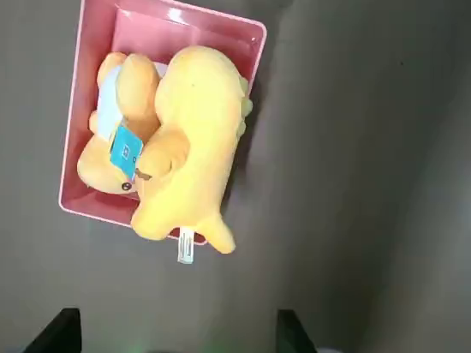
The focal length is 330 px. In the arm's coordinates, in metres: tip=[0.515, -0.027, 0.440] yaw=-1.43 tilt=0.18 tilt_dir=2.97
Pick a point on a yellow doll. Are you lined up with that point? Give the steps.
Yellow doll: pixel (203, 105)
Where the gripper would land: (206, 184)
Gap right in the picture ≈ -0.005 m
Gap up in the picture ≈ 0.095 m
Picture right, in the arm's axes = (cos(yaw), sin(yaw)) = (cos(-1.43), sin(-1.43)) = (0.140, -0.990)
Picture up, in the arm's axes = (-sin(yaw), cos(yaw)) = (0.990, 0.140)
Move = gap right * picture right + gap up * picture up = -0.005 * (0.140, -0.990) + 0.095 * (0.990, 0.140) = (0.093, 0.018) m
Goal = tip + move = (0.515, -0.027) + (0.093, 0.018) = (0.608, -0.009) m
Length of the move = sqrt(0.093^2 + 0.018^2) = 0.095 m
Lined up (within 0.02 m)? 0.095 >= 0.02, so no
